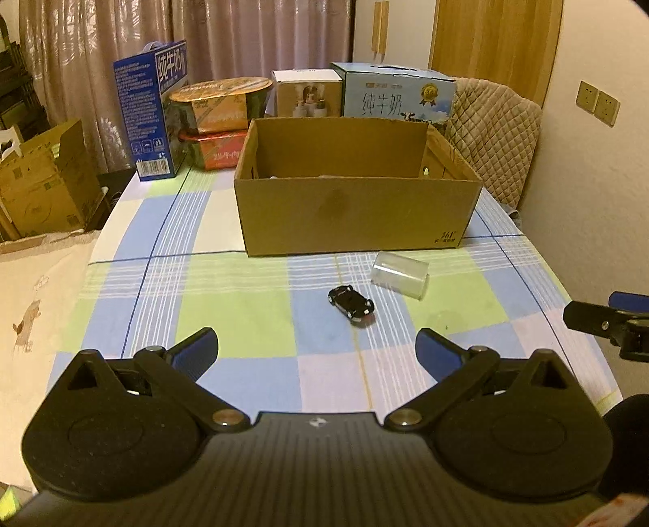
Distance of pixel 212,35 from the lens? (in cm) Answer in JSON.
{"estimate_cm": 108.4}
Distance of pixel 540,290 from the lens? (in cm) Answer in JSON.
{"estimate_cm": 38.9}
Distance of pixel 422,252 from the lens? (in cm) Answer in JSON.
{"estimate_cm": 44.7}
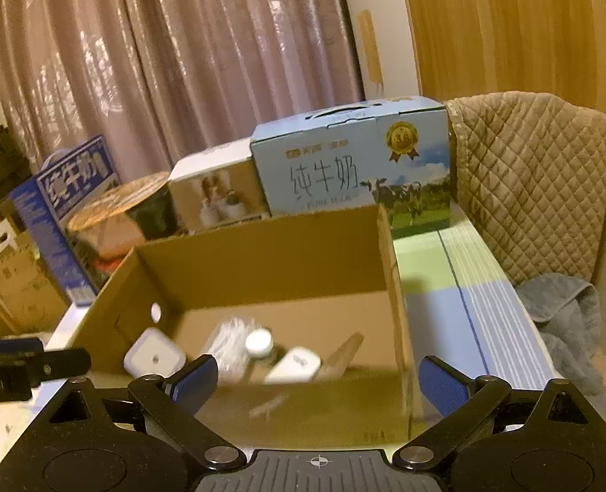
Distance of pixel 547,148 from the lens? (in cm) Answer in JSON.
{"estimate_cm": 49.0}
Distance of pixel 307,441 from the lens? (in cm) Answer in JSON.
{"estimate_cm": 25.0}
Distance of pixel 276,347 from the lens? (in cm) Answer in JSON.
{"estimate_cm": 38.4}
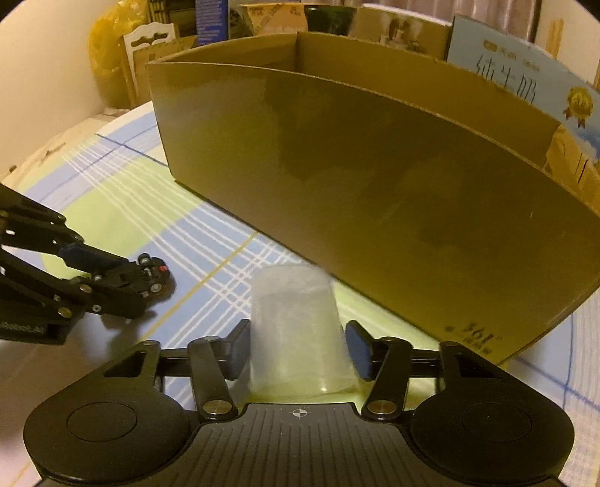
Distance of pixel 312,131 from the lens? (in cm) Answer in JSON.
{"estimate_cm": 12.1}
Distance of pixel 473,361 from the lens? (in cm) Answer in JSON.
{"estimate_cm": 7.1}
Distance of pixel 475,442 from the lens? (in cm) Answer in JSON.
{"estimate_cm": 3.9}
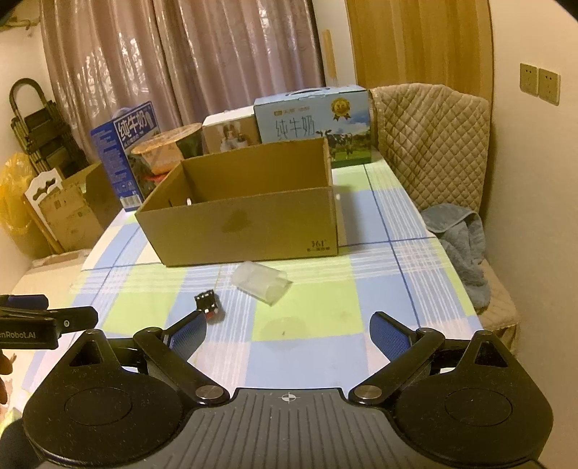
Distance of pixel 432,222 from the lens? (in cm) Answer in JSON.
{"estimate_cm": 75.7}
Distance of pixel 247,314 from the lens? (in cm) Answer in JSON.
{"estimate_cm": 37.8}
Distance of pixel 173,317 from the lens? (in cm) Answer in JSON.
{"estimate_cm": 39.1}
